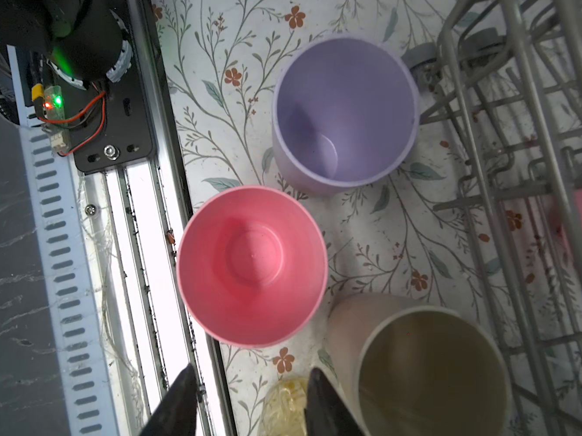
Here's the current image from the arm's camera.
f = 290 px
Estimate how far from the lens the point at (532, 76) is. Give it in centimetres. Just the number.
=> 13.8
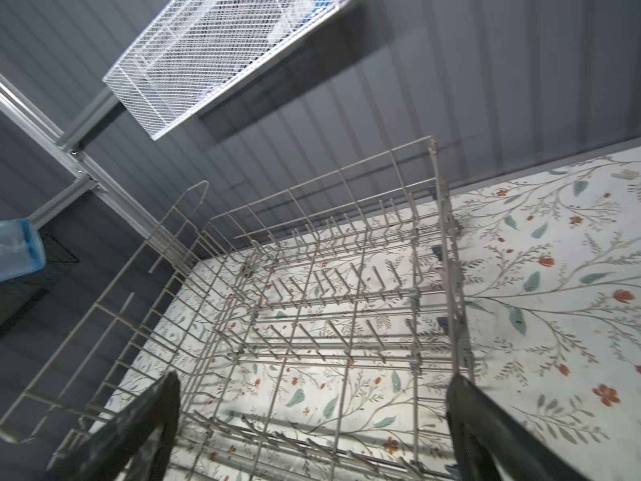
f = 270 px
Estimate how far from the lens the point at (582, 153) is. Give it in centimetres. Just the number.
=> 44.0
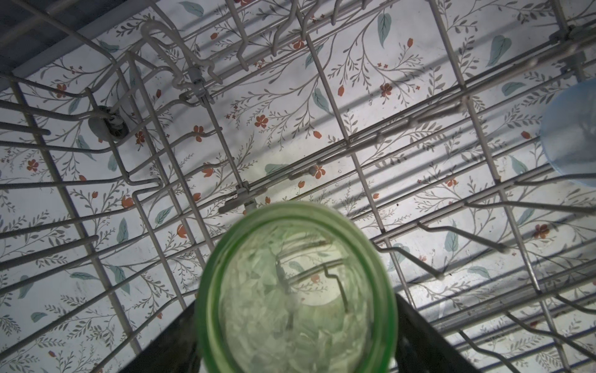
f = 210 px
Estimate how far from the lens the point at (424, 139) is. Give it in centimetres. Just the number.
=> 21.8
